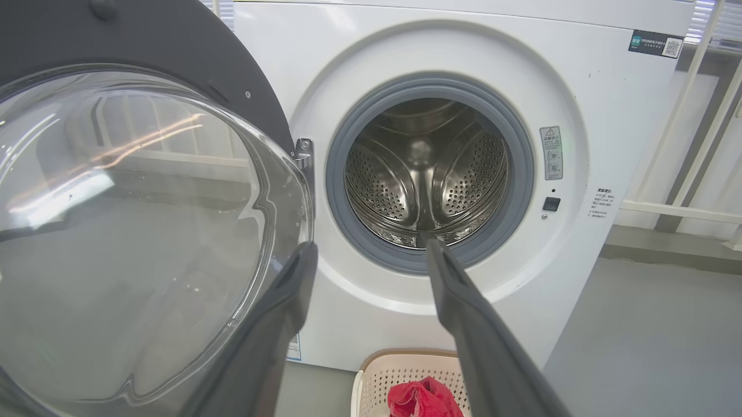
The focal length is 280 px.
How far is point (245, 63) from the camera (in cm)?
29.1
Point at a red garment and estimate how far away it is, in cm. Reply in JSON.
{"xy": [421, 398], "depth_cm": 40.8}
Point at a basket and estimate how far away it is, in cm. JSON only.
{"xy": [392, 366], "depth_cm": 54.8}
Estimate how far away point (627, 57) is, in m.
0.34
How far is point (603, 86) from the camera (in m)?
0.36
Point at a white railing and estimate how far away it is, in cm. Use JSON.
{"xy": [673, 209], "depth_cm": 121.6}
